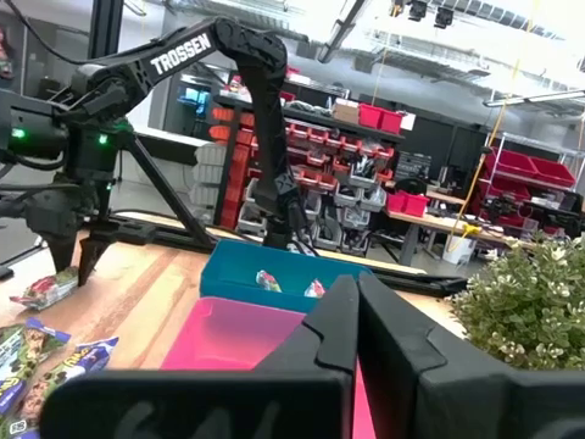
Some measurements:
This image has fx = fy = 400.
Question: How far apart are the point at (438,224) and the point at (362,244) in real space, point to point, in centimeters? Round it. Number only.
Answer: 45

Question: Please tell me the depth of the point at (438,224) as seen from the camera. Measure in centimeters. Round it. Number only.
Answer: 221

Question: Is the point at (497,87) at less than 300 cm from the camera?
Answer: no

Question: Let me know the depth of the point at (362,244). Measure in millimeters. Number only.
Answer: 2312

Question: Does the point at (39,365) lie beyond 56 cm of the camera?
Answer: no

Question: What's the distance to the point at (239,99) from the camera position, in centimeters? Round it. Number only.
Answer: 242

